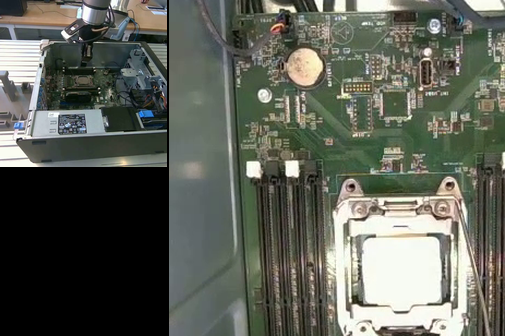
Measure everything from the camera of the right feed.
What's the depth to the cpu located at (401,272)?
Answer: Depth: 24.3 centimeters.
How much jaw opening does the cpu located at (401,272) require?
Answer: Probably around 4.5 centimeters.
